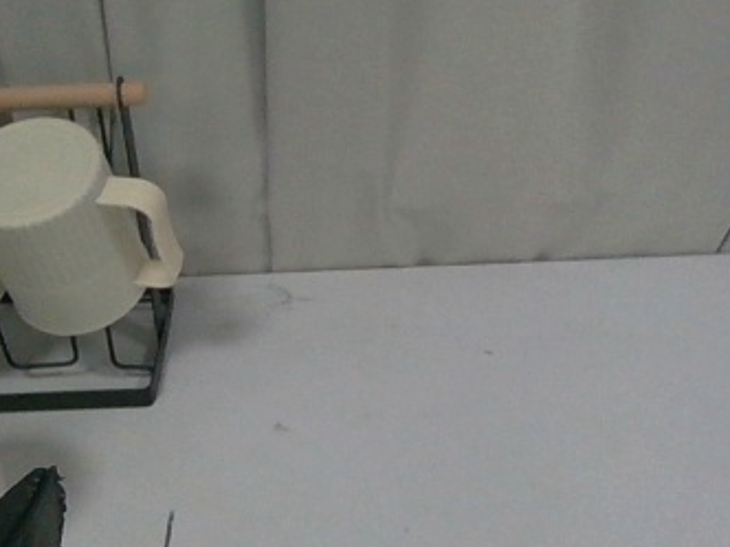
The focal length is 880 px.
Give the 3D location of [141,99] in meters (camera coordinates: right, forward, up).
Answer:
(-0.125, 0.482, 0.097)

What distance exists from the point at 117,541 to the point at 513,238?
14.03 inches

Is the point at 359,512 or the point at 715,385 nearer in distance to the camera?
the point at 359,512

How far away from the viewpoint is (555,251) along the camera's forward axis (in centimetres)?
65.9

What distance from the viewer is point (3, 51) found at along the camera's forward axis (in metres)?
0.509

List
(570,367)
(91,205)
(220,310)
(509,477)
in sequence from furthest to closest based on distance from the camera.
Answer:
(220,310)
(570,367)
(509,477)
(91,205)

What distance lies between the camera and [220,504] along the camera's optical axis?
447mm

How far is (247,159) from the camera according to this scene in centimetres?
57.9

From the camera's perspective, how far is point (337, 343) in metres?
0.572

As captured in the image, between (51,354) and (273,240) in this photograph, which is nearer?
(51,354)

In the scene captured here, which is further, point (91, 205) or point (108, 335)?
point (108, 335)

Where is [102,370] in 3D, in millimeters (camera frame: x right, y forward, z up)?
(-163, 533, -60)

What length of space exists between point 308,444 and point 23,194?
20.3 cm

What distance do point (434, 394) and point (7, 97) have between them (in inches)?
11.77

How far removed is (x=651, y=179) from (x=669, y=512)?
0.259m

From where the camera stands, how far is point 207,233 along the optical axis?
61.7 centimetres

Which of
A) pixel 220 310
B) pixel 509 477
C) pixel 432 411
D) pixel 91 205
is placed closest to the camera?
pixel 91 205

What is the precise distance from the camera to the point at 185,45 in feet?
1.717

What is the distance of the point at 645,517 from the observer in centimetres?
44.5

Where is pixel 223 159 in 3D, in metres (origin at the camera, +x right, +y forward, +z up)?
(-0.094, 0.577, 0.076)

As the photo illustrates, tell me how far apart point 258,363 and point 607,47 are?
0.972 ft

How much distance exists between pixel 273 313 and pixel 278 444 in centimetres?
13.6

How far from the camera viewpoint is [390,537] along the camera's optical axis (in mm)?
430
